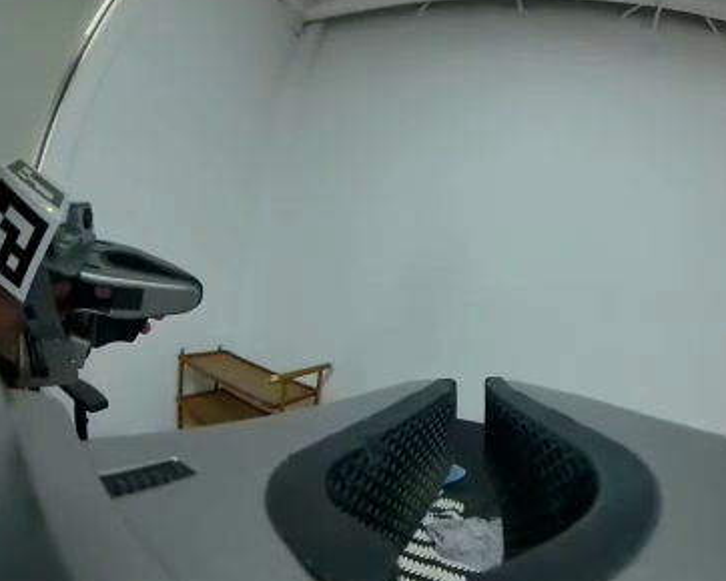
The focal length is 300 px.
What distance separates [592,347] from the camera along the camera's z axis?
0.994 meters

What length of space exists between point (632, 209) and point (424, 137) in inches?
41.54

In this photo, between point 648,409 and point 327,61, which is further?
point 327,61

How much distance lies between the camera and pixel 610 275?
0.942 metres

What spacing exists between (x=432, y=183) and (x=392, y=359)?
2.819ft

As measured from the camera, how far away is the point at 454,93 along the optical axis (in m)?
1.270

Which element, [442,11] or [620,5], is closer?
[620,5]

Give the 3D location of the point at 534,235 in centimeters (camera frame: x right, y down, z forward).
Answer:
(70.6, -21.5, 110.1)

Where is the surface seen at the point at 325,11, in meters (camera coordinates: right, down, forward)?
(-0.413, -1.859, 1.612)

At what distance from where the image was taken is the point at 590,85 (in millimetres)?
908

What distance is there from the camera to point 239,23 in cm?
141.9

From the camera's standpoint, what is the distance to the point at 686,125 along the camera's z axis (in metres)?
0.680

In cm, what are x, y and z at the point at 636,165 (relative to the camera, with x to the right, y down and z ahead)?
(113.2, -50.2, 84.1)

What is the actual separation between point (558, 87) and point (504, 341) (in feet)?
4.070

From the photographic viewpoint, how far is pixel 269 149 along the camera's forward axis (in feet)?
6.294

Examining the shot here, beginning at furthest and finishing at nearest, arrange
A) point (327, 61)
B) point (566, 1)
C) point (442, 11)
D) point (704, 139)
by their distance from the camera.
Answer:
point (327, 61) > point (442, 11) > point (566, 1) > point (704, 139)

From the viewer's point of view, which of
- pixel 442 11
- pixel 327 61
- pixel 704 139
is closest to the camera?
pixel 704 139

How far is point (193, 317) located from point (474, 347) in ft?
5.172

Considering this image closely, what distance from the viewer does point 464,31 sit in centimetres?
123.1

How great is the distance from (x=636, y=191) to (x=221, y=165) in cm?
219.4

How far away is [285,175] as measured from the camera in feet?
5.995

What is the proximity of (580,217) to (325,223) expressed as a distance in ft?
4.193

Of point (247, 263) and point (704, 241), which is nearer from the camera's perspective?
point (704, 241)
